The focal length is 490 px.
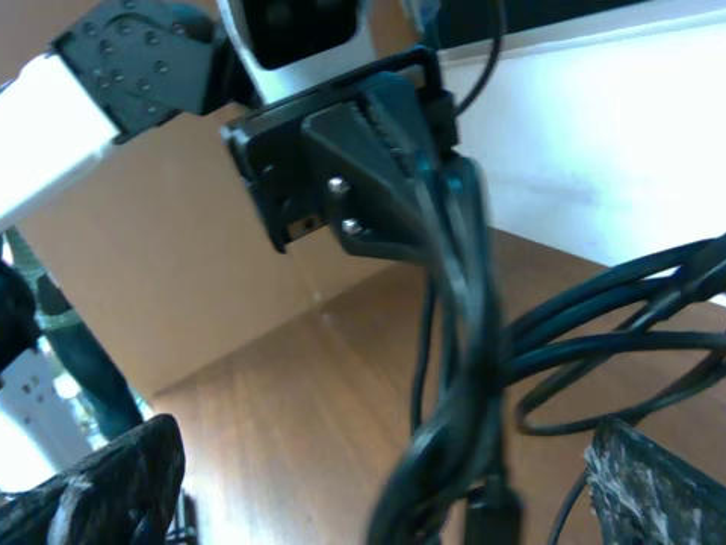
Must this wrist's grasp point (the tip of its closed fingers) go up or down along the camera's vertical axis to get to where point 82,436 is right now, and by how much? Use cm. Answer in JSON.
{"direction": "down", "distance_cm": 10.5}

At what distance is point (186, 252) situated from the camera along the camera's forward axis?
3.184ft

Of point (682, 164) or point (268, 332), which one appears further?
point (268, 332)

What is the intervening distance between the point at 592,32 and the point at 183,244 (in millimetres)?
777

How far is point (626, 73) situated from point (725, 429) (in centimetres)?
43.7

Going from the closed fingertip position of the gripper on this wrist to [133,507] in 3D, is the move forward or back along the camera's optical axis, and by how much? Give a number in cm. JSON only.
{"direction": "back", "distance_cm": 1.7}

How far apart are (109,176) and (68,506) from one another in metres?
0.942

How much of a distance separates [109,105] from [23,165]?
6.7 cm

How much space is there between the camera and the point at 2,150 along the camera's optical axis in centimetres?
28.1

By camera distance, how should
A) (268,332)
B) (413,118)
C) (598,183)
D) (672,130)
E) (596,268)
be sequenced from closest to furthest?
(413,118) → (672,130) → (598,183) → (596,268) → (268,332)

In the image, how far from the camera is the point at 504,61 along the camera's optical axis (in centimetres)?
81.0

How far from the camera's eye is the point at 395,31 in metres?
1.018

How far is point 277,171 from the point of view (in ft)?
0.659

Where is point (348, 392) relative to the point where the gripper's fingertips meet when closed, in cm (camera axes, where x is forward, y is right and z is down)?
(68.9, -2.6, 15.7)

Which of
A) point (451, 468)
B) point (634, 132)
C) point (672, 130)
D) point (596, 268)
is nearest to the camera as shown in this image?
point (451, 468)

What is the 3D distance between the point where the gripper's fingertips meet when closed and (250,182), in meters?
0.137

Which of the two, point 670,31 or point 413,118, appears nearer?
point 413,118

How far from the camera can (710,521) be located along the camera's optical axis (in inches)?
2.30

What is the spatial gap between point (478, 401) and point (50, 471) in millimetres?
411

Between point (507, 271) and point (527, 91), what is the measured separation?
0.324 metres

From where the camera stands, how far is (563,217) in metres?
0.863

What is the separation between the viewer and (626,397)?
1.868ft

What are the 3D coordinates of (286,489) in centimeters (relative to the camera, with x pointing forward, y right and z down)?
(65.4, -10.0, 28.7)

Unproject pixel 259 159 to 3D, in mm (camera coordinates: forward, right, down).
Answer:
(194, -40, -44)

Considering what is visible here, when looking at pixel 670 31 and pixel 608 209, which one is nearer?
pixel 670 31

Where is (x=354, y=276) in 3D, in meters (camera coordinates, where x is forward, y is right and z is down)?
(1.105, -0.017, 0.008)

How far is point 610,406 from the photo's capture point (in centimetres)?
56.7
